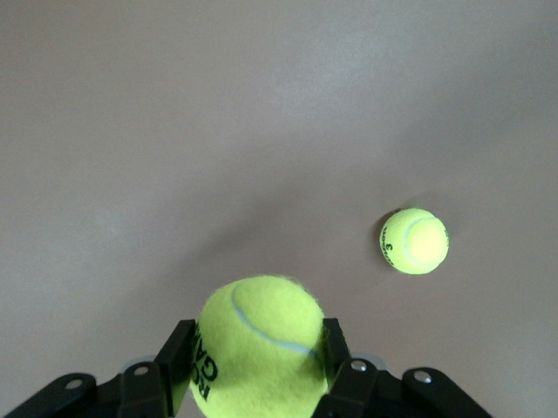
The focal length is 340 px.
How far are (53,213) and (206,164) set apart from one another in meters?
0.195

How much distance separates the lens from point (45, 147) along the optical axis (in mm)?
377

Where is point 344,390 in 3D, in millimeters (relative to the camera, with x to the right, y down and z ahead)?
(19, 52, 97)

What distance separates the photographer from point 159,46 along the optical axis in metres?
0.347

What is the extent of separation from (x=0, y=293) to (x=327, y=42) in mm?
496

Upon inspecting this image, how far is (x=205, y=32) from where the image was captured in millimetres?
343

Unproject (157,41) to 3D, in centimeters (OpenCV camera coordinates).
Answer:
(-12.8, -17.5, 34.6)

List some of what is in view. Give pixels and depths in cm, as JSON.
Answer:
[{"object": "yellow-green tennis ball", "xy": [261, 345], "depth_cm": 13.4}]

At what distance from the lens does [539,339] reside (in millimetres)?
411

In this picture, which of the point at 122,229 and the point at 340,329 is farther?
the point at 122,229

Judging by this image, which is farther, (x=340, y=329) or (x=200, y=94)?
(x=200, y=94)

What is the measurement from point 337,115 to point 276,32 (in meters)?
0.104

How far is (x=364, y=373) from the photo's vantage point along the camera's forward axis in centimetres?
10.9

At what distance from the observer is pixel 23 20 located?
1.135ft

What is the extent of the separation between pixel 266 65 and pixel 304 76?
41 millimetres

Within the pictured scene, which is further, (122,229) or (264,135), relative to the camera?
(122,229)

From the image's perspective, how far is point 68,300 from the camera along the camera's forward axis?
42.3cm

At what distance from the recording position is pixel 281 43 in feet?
1.123
